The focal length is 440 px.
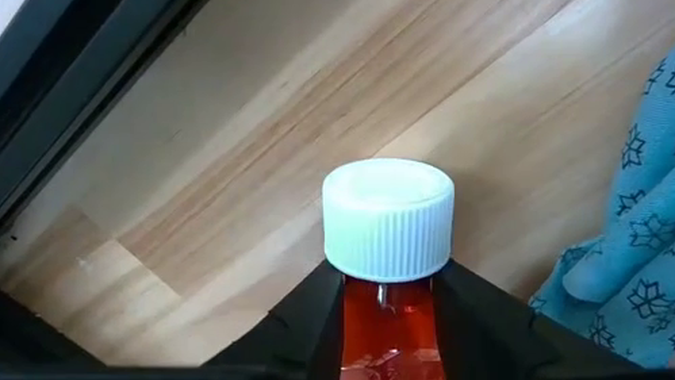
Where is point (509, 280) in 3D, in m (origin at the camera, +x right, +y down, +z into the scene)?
(0.051, 0.027, 0.126)

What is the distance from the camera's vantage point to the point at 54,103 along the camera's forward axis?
96 millimetres

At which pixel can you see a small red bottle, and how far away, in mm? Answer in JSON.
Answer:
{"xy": [386, 354], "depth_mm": 97}

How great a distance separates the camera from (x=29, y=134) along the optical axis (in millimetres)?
100

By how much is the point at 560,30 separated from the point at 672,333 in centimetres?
8.5

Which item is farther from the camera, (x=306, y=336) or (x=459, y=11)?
(x=459, y=11)

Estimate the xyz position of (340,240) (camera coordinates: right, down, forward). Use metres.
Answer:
(0.001, 0.011, 0.095)

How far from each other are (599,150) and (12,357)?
181 millimetres

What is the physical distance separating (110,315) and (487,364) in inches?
5.08

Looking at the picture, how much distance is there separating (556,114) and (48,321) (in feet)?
0.570

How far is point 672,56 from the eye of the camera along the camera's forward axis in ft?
0.286

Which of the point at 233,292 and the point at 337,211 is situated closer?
the point at 337,211

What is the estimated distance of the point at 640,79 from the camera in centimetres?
9.9

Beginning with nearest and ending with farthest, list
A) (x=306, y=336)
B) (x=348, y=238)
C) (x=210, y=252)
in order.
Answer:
(x=306, y=336)
(x=348, y=238)
(x=210, y=252)

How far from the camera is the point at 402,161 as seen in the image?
11.2cm

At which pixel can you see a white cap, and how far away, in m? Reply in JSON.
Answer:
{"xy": [386, 218], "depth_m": 0.087}

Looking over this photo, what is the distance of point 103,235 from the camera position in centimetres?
13.5

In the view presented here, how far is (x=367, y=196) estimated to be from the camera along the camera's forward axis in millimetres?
92

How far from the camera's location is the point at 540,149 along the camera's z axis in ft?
0.358
